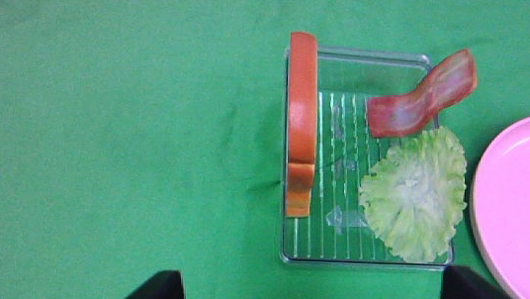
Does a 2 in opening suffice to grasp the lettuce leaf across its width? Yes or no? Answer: no
